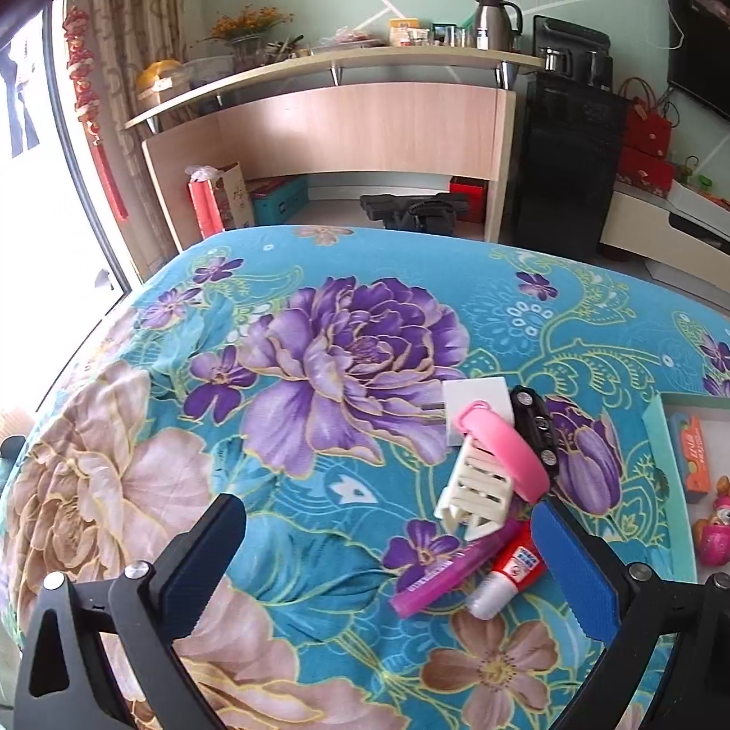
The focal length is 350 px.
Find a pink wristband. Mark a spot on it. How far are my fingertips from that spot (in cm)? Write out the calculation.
Where the fingertips would meet: at (385, 486), depth ≈ 13.1 cm
Pink wristband: at (502, 448), depth ≈ 15.9 cm
Ahead = object depth − fingertip depth = 15.9 − 13.1 = 2.8 cm
Right of the fingertips ≈ 5.7 cm
Down from the fingertips ≈ -0.9 cm
Straight-line distance = √(ahead² + right² + down²) = √(2.8² + 5.7² + (-0.9)²) = 6.4 cm
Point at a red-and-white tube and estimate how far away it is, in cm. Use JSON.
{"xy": [506, 570], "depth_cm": 15.6}
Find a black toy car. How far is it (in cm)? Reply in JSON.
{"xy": [536, 428], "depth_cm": 19.6}
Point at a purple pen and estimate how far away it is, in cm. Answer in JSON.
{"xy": [450, 570], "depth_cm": 16.0}
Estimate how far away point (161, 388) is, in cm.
24.8
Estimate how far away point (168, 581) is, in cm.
6.2
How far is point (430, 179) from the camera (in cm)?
130.9
